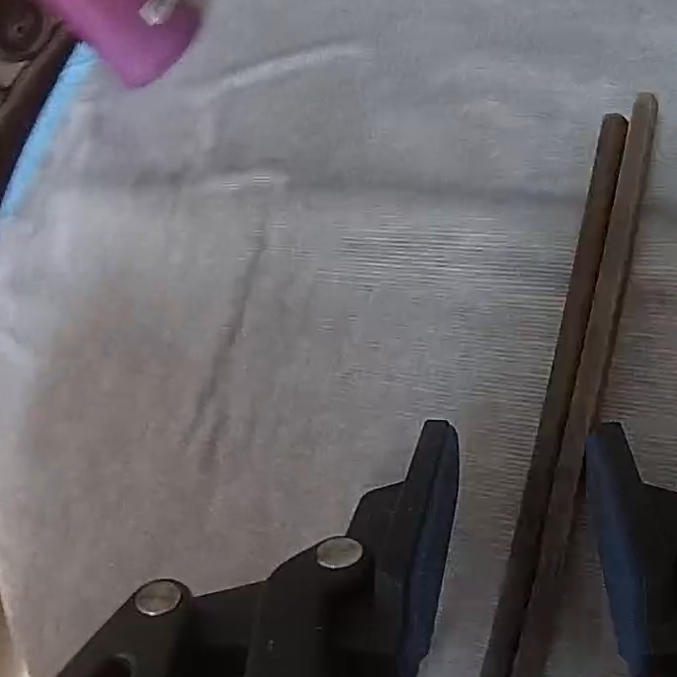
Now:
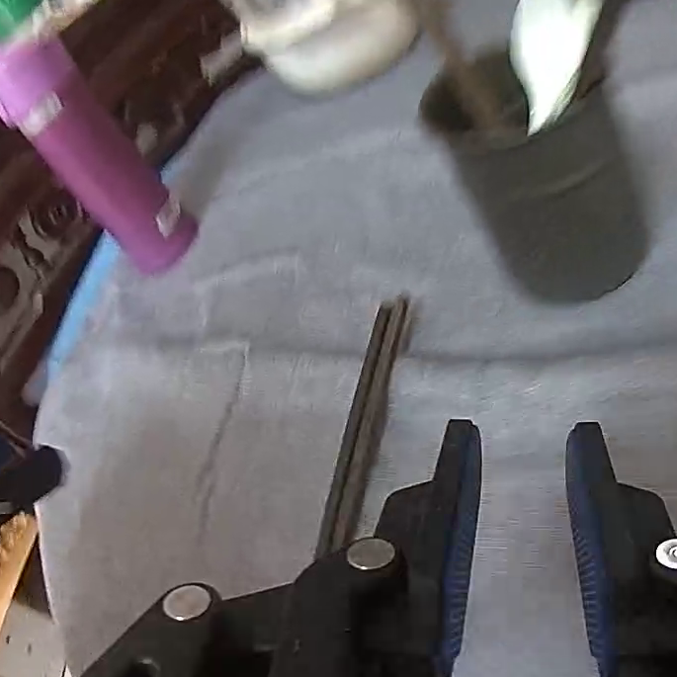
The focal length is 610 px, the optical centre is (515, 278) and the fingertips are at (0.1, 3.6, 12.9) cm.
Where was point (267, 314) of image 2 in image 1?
[305, 128]
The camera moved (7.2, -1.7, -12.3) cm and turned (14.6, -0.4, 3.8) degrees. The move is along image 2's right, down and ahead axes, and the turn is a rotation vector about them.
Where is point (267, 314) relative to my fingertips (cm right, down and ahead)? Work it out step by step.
Match in image 1: (305, 128)
Lens distortion: too large to triangulate
Estimated depth ≈ 34.7 cm
Right of the camera ≈ -15.0 cm
Down from the camera ≈ 2.2 cm
From the fingertips = (right, down, depth) - fingertips = (-15.0, 2.2, 34.7) - (0.1, 3.6, 12.9) = (-15.1, -1.4, 21.8) cm
Between the fingers? no
